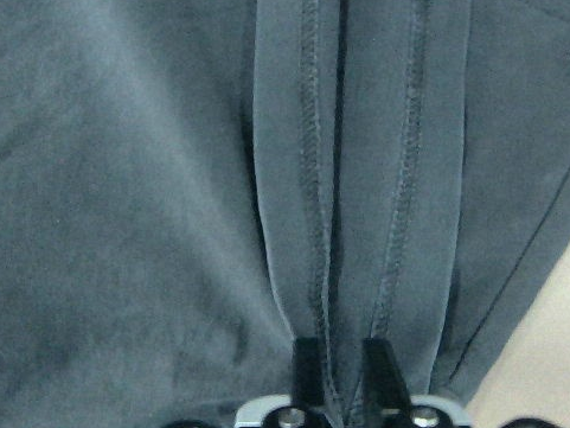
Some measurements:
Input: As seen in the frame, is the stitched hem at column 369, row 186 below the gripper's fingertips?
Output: No.
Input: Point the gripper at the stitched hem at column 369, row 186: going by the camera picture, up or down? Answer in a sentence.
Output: Camera frame says up.
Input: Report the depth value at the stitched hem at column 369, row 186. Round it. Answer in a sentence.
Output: I'd estimate 21 centimeters.
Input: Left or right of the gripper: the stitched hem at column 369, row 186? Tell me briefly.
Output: Confirmed: right.
